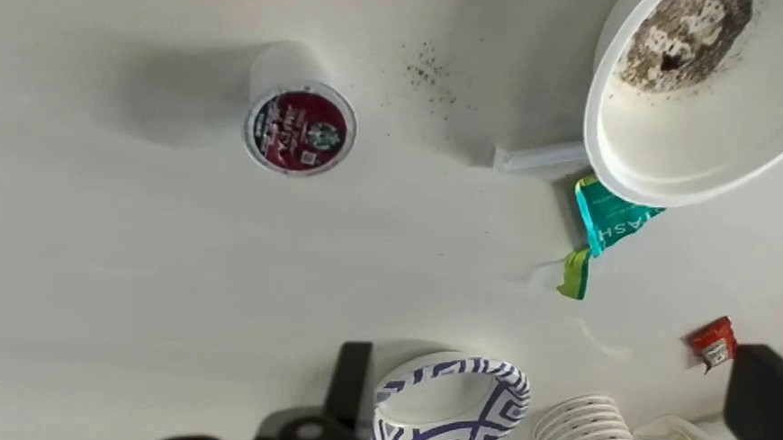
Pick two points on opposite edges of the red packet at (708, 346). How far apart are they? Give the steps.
Physical size ~ 3.9 cm
Opposite edges: (694, 355), (734, 332)
Size in pixels = sqrt((734 - 694)**2 + (355 - 332)**2) = 46 px
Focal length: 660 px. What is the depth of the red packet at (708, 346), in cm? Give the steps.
Depth = focal length * physical size / size in pixels = 660 * 3.9 / 46 = 56.0 cm
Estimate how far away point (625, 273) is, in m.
0.50
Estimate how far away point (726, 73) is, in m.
0.38
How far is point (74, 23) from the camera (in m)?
0.27
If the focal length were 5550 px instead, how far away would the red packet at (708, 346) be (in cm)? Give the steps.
Depth = focal length * physical size / size in pixels = 5550 * 3.9 / 46 = 470.5 cm
